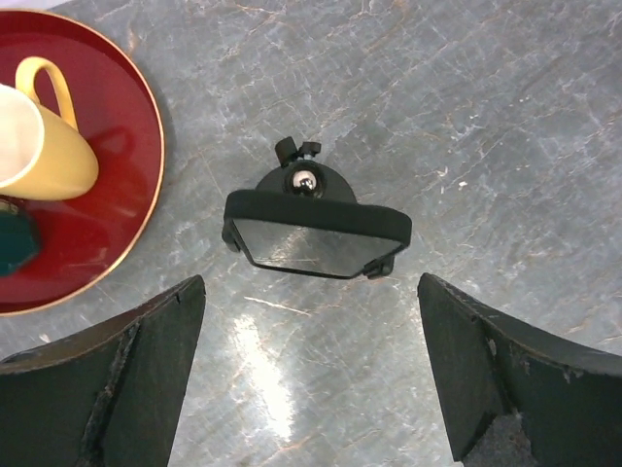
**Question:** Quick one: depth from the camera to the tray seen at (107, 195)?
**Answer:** Depth: 15.1 in.

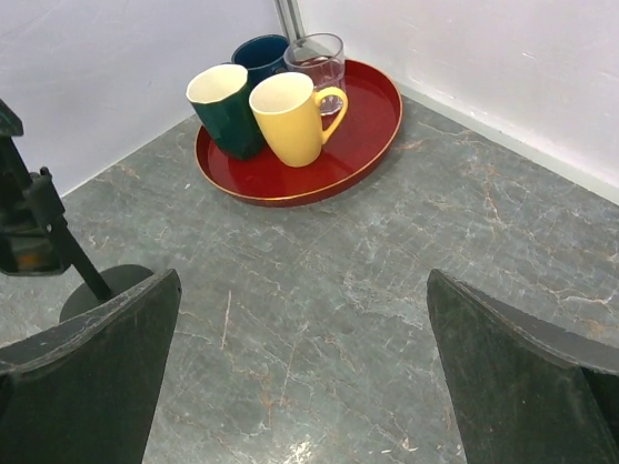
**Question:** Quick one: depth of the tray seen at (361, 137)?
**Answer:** Depth: 23.4 in.

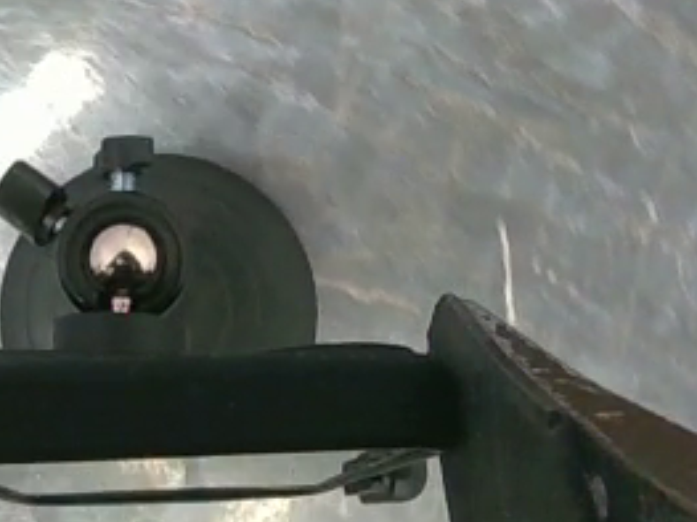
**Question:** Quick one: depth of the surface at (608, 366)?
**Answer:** Depth: 16.6 in.

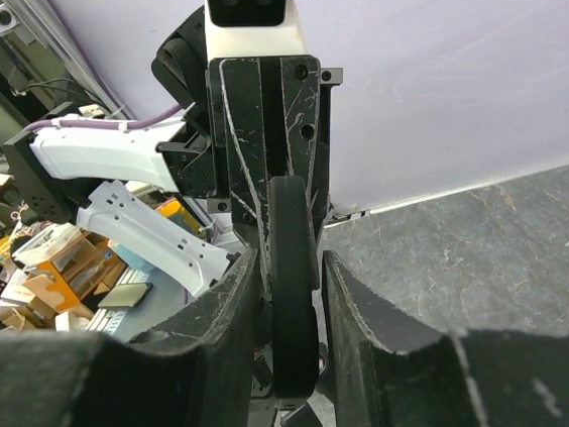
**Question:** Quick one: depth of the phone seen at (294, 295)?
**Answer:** Depth: 4.6 in.

